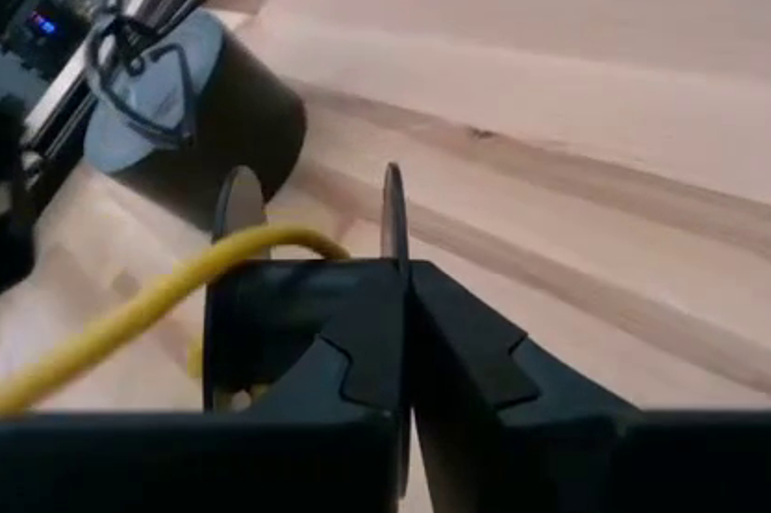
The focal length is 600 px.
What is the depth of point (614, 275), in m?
0.209
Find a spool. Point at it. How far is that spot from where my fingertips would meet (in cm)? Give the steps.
Where the fingertips would meet: at (405, 290), depth ≈ 10.9 cm
Spool: at (236, 119), depth ≈ 30.9 cm
Ahead = object depth - fingertip depth = 30.9 - 10.9 = 20.0 cm
Right of the fingertips ≈ -6.8 cm
Down from the fingertips ≈ -5.4 cm
Straight-line distance = sqrt(ahead^2 + right^2 + down^2) = sqrt(20.0^2 + (-6.8)^2 + (-5.4)^2) = 21.8 cm
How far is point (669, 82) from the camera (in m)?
0.233
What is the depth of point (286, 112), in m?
0.341
